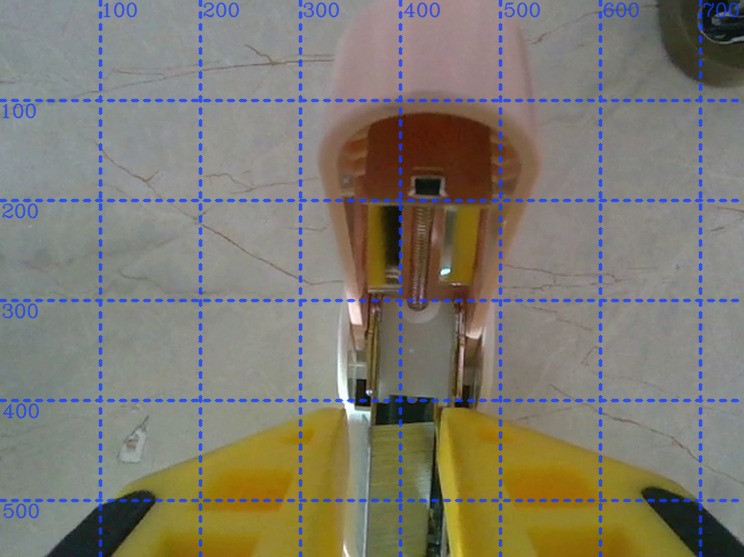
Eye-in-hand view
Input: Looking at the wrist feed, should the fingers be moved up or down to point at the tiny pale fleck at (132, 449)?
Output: down
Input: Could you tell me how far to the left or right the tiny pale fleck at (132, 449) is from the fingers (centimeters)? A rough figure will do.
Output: left 6 centimeters
